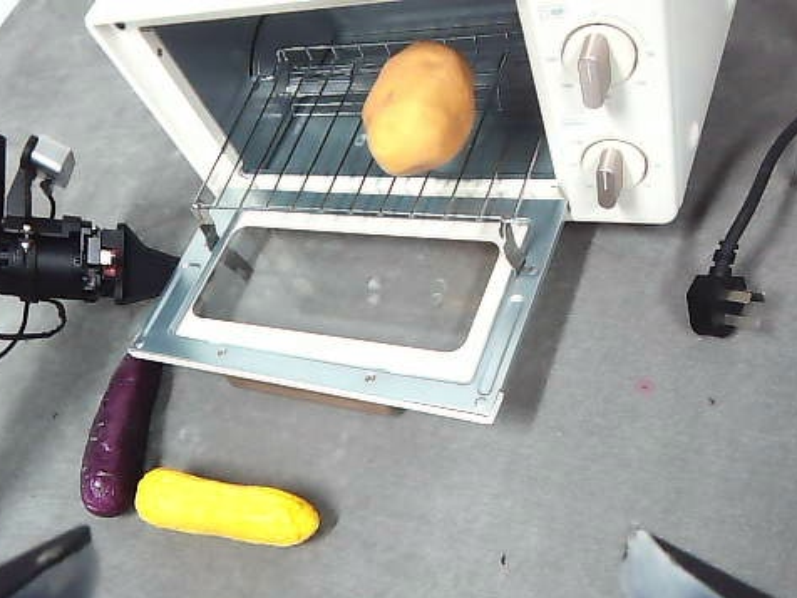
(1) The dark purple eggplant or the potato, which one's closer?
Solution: the potato
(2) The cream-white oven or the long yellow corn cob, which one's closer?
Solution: the cream-white oven
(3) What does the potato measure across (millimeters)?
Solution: 69 mm
